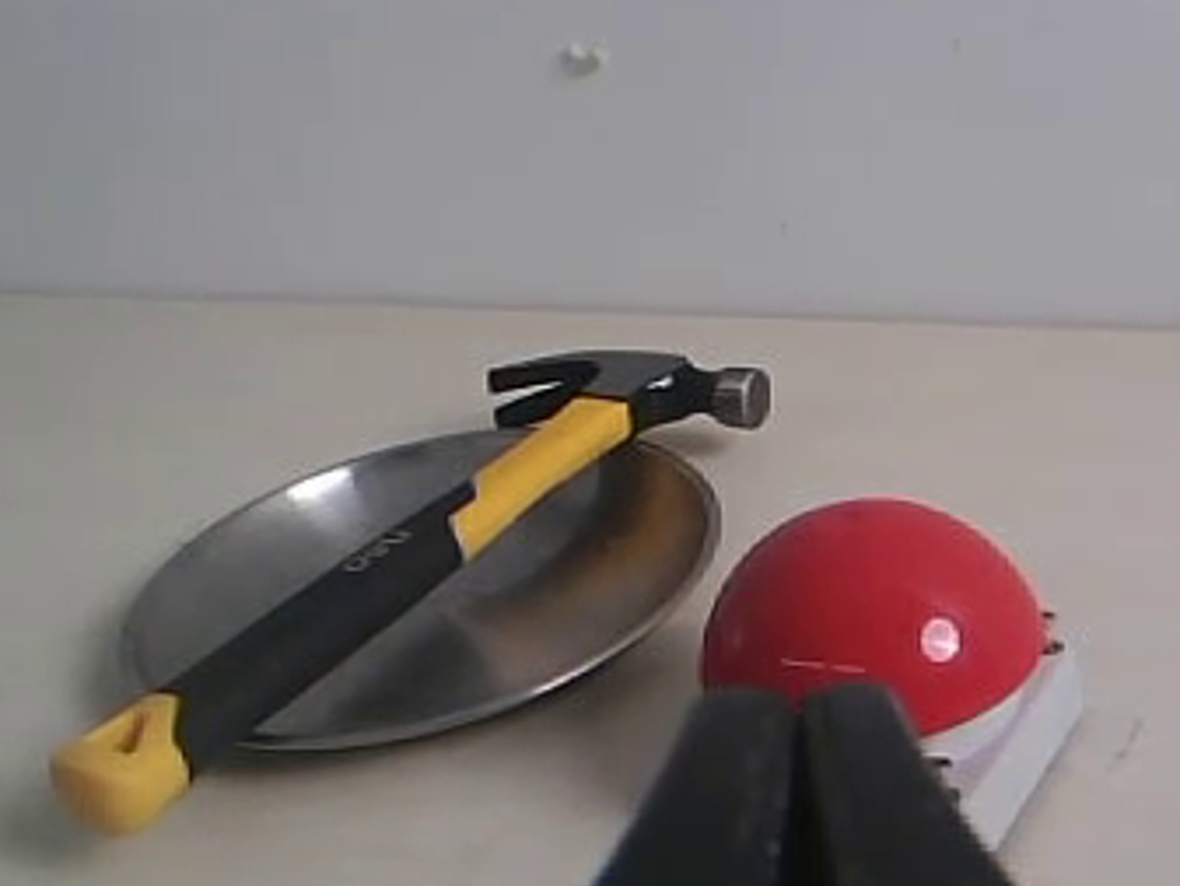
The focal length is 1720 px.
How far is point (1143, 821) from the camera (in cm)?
45.2
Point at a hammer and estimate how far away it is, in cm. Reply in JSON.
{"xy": [362, 579], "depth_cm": 55.0}
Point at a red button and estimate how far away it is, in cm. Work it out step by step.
Pixel: (870, 604)
Edges: (747, 553), (1070, 736)
Size in pixels = √((1070 − 747)² + (736 − 553)²) = 371 px
Physical size ≈ 10.3 cm
Distance from the camera = focal length × physical size ÷ size in pixels = 1720 × 10.3 ÷ 371 = 47.8 cm
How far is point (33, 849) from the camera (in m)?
0.513
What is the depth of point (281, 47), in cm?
85.1
